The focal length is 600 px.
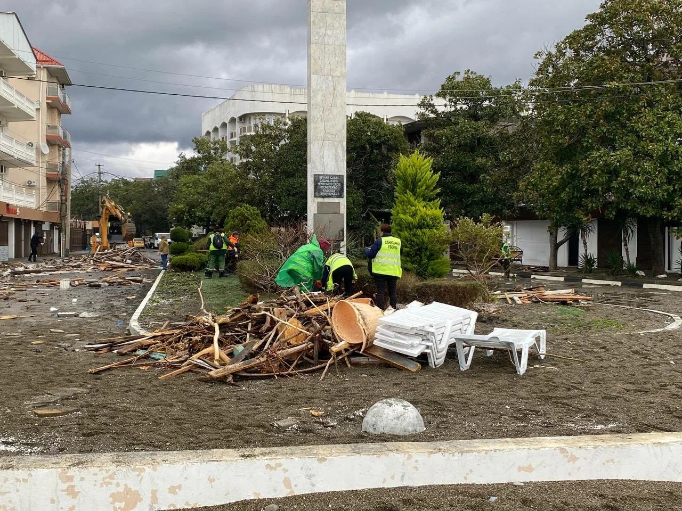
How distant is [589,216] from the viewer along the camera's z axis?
2306cm

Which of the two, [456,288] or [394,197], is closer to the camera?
[456,288]

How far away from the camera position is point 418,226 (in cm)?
1460

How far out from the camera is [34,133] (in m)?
48.6

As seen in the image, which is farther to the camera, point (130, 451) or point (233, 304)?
point (233, 304)

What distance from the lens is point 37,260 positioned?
1448 inches

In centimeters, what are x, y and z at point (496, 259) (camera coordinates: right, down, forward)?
(405, 10, 1566)

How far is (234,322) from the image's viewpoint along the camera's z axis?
870 centimetres

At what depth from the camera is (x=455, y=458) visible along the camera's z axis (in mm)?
3953

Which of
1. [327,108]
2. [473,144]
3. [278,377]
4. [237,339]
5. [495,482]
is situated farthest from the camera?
[473,144]

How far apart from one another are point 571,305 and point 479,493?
36.8 feet

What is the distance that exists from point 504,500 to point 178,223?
5931 centimetres

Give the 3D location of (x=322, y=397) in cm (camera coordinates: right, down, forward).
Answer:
(-19, 143, 604)

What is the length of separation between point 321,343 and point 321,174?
36.5ft

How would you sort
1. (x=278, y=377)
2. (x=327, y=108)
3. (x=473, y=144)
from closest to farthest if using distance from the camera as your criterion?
(x=278, y=377) → (x=327, y=108) → (x=473, y=144)

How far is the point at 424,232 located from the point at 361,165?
18742mm

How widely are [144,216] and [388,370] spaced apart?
73714 millimetres

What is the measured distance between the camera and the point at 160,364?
762 centimetres

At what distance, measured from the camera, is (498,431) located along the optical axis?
15.8 feet

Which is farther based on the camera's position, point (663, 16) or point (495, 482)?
point (663, 16)

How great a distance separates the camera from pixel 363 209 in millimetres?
33000

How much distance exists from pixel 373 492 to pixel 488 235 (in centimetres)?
1074

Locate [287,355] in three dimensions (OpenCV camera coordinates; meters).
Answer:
(-0.64, 1.21, 7.25)
